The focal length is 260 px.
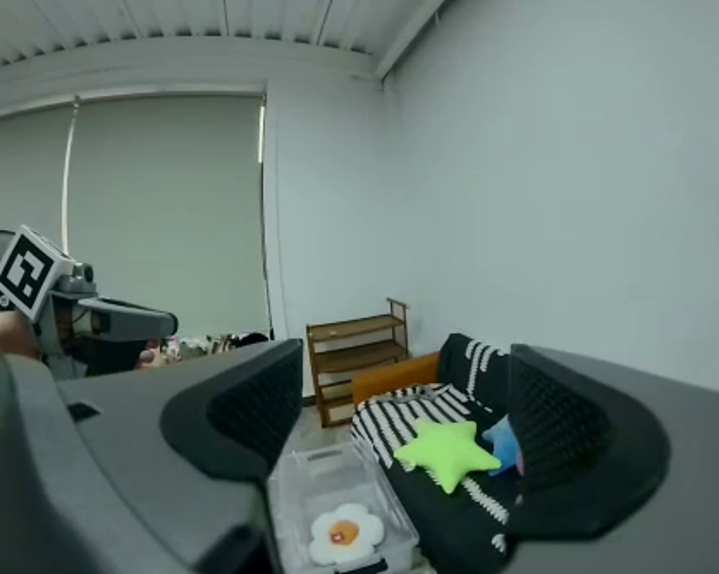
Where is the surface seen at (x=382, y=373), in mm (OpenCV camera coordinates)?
(124, 499, 1511)

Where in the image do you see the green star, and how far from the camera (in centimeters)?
(442, 449), 91.5 centimeters

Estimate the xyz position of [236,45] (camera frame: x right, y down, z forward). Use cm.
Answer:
(-111.6, -187.1, 149.2)

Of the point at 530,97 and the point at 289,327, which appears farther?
the point at 289,327

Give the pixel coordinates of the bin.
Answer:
[308, 482]

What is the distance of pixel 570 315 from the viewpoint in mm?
869

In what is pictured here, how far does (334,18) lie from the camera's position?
131.3cm

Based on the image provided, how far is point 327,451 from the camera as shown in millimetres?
1300

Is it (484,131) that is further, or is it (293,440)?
(293,440)

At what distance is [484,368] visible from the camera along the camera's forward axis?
4.267 feet

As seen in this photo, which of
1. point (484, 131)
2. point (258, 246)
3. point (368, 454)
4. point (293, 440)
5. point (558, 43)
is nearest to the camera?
point (558, 43)

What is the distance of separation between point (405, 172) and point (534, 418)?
2.087 meters

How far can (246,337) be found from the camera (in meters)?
2.009

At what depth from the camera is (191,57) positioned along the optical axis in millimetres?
1410

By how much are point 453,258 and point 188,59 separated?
2.530 metres

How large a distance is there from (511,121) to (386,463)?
1670 millimetres

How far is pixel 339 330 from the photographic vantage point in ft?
6.168

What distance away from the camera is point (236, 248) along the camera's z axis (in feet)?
6.348

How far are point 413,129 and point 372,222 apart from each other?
817 mm
